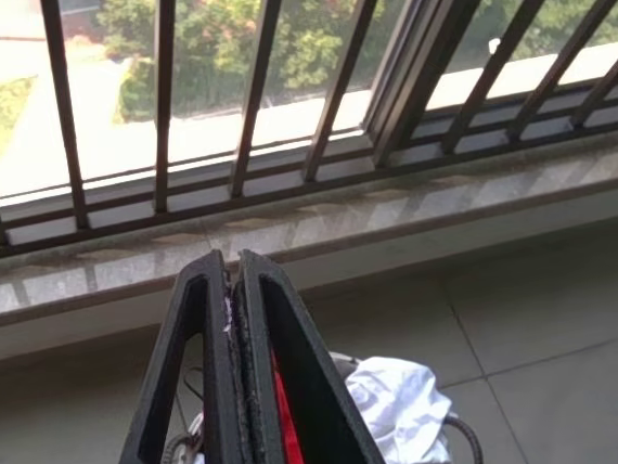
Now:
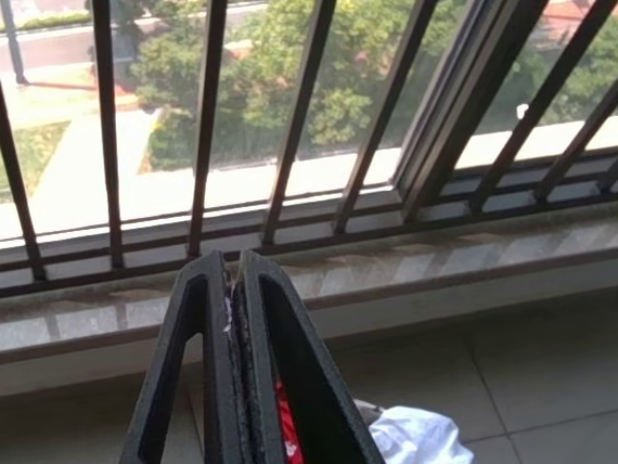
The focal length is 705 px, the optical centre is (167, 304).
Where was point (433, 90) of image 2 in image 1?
[400, 28]
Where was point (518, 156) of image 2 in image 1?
[490, 94]
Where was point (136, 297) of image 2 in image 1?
[104, 258]
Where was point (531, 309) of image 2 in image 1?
[506, 250]
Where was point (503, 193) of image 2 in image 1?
[476, 133]
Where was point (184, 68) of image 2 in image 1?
[139, 16]
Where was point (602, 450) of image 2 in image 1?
[578, 388]
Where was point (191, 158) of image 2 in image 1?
[154, 111]
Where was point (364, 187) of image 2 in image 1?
[334, 132]
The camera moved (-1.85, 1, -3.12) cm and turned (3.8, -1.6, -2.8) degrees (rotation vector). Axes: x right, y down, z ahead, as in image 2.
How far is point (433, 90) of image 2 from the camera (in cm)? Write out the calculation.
Match in image 1: (400, 28)
Lens distortion: small
Corrected for the turn = (400, 28) rotated by (-3.8, 1.6, 2.8) degrees = (428, 90)
Parallax in x = 428 - 433 = -5 px, too small to triangulate
Depth ≈ 118.0 cm
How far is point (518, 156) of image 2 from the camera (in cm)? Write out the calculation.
Match in image 1: (490, 94)
Lens distortion: small
Corrected for the turn = (490, 94) rotated by (-3.8, 1.6, 2.8) degrees = (517, 158)
Parallax in y = 158 - 156 = 2 px, too small to triangulate
Depth ≈ 133.6 cm
